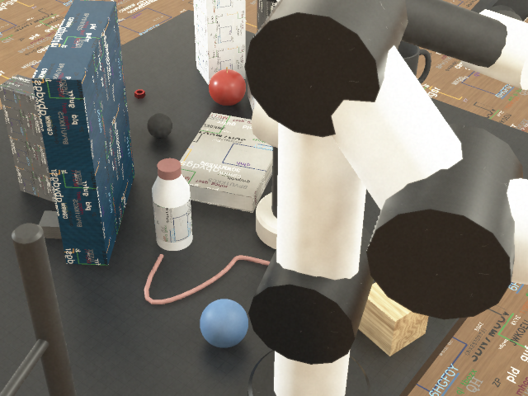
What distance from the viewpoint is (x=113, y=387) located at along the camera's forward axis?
933mm

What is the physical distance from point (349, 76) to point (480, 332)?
139.4 cm

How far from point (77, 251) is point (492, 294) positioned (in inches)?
25.02

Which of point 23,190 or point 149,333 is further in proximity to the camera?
point 23,190

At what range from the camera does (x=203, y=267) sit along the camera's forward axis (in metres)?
1.087

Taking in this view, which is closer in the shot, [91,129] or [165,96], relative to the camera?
[91,129]

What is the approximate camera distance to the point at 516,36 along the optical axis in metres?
1.031

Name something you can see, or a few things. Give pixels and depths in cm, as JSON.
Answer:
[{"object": "ball", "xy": [159, 125], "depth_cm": 129.2}, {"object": "box", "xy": [86, 129], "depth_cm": 95.5}]

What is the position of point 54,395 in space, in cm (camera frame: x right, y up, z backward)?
(-14.4, -13.6, -57.1)

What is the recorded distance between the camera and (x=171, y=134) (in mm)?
1330

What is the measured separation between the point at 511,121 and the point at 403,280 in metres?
2.063

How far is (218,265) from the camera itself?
1.091m

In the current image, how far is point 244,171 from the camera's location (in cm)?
120.7

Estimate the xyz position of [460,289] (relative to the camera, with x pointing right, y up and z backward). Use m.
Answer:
(0.139, -0.064, -0.588)

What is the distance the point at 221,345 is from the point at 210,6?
62.7 cm

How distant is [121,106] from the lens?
1.130 metres

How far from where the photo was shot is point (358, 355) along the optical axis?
3.191 feet

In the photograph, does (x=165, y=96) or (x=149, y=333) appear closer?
(x=149, y=333)
